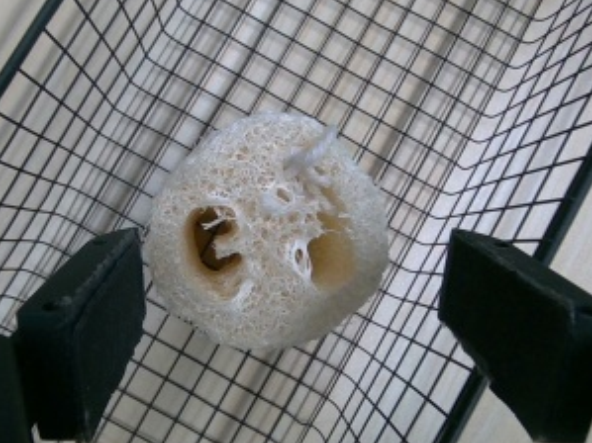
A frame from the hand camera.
The camera sees point x=349, y=131 at a depth of 19.4 centimeters.
Looking through the camera, point x=163, y=171 is about 18.2 centimeters away.
Point x=252, y=50 sits 18.9 centimeters from the camera.
Looking through the camera, point x=361, y=269 is about 10.8 centimeters away.
